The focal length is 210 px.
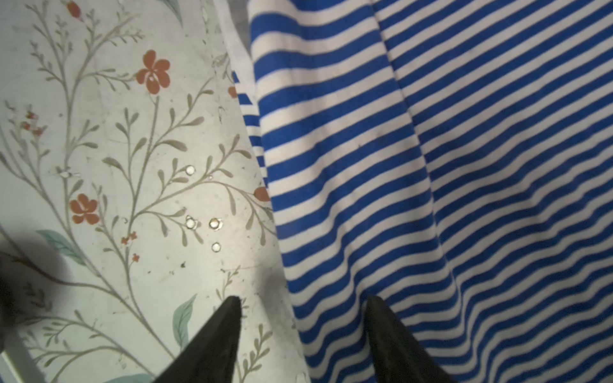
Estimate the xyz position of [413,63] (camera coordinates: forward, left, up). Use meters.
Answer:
(0.105, -0.054, 0.057)

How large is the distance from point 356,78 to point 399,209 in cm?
6.0

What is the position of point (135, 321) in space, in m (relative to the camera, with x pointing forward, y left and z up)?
(0.117, 0.092, -0.068)

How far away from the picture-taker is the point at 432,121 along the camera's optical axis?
0.351 feet

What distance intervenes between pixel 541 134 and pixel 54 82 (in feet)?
0.832

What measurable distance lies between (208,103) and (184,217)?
5.8 cm

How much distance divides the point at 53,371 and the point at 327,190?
178 mm

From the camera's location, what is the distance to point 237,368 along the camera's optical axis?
0.080m

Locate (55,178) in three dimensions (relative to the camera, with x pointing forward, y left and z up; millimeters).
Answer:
(115, 134, 5)

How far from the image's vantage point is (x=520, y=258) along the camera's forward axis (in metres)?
0.113

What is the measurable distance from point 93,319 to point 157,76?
128 millimetres

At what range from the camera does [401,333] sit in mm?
69

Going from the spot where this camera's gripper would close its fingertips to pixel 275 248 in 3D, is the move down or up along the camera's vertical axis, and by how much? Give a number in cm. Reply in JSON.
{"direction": "up", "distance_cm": 2.0}

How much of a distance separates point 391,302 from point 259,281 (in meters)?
0.067

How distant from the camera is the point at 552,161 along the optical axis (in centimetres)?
10.7

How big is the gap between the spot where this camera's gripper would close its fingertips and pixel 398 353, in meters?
0.042

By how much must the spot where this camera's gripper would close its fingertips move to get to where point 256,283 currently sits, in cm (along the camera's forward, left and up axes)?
(2.1, 2.6, 0.2)

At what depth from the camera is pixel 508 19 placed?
0.105 m

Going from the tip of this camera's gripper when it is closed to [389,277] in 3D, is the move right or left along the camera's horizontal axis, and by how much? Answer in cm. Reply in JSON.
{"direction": "right", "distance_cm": 4.0}

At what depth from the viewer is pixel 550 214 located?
0.360ft

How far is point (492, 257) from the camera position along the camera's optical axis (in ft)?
0.370

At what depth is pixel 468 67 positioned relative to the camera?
10.6 cm
